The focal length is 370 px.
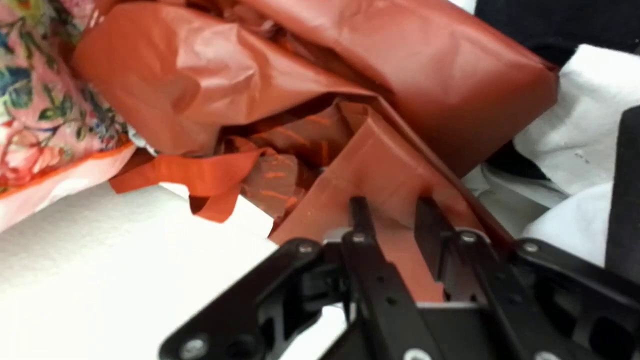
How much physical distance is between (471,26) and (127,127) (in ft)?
0.924

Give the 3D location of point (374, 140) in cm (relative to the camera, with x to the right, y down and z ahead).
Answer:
(2.1, -1.7, 15.2)

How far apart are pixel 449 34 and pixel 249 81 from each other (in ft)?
0.298

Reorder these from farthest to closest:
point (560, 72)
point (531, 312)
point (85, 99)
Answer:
point (85, 99) > point (560, 72) > point (531, 312)

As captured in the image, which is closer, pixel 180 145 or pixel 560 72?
pixel 560 72

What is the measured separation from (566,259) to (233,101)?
148 millimetres

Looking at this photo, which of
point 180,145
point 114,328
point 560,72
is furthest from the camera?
point 114,328

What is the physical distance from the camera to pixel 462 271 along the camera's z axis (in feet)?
0.357

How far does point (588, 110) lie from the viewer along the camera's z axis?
0.179 meters

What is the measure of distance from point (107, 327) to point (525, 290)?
369 mm

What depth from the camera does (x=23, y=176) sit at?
0.239 metres

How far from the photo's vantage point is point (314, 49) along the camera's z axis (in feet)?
0.564

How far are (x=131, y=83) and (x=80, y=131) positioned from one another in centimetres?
10.5

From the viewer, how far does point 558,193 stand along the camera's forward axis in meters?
0.225

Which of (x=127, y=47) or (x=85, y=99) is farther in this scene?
(x=85, y=99)

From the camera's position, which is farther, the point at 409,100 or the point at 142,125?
the point at 142,125

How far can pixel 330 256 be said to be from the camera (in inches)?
4.90

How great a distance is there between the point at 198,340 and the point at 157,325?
1.038 feet

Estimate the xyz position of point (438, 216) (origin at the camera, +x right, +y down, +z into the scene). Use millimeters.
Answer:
(45, 14, 144)

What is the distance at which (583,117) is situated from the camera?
0.597 feet

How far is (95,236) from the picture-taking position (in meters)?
0.406

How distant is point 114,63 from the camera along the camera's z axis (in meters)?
0.200

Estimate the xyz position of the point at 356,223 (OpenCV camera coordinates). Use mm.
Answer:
(13, 16, 142)
